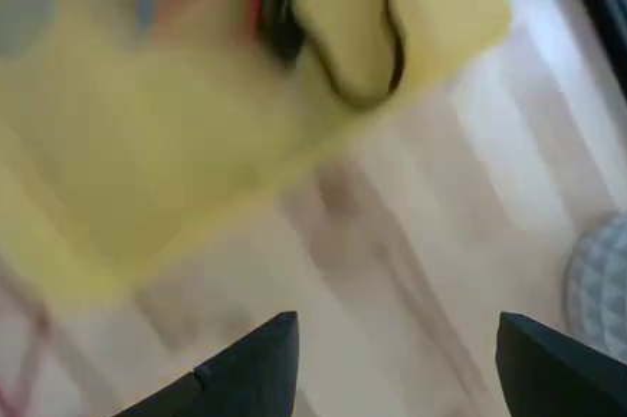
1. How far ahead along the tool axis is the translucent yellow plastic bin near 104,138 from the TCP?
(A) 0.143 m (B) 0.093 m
(A)
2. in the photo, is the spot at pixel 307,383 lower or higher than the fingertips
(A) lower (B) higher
(A)
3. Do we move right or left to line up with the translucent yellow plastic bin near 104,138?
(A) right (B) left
(B)
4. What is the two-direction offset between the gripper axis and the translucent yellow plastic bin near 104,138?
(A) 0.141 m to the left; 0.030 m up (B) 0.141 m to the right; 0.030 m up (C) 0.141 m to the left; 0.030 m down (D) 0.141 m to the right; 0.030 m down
(A)
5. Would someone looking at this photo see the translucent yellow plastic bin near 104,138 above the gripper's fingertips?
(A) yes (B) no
(A)
